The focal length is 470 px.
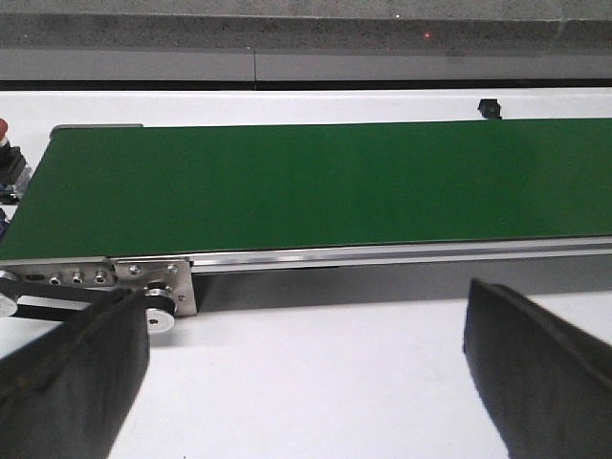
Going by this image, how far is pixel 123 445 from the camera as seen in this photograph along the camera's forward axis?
298 millimetres

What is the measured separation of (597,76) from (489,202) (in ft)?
1.356

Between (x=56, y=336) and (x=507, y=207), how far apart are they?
0.350 metres

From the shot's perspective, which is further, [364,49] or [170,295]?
[364,49]

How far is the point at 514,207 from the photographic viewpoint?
1.205 feet

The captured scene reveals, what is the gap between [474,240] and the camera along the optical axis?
0.342m

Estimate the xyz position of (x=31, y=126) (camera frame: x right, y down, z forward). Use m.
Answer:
(-0.308, -0.091, 0.529)

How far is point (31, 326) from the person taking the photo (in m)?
0.354

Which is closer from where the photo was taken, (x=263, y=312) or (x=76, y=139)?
(x=263, y=312)

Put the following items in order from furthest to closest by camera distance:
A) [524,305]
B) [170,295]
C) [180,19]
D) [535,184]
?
[180,19]
[535,184]
[170,295]
[524,305]

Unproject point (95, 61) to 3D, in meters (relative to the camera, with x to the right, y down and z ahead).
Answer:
(-0.255, -0.177, 0.571)

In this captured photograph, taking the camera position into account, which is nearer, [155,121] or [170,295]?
[170,295]

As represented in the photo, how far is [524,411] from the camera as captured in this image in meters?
0.086

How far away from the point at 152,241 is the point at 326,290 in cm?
14.5

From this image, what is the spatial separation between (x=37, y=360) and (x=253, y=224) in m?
0.274

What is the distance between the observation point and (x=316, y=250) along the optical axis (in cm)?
33.0

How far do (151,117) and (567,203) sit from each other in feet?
1.441

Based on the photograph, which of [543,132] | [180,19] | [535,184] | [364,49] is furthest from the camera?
[364,49]

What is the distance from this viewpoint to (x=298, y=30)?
1.805 feet

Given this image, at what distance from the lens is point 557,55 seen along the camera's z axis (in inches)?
24.15

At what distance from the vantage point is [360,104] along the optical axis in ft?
1.948

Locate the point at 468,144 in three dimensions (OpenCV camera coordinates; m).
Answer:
(0.145, -0.057, 0.423)

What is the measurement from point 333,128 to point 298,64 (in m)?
0.198
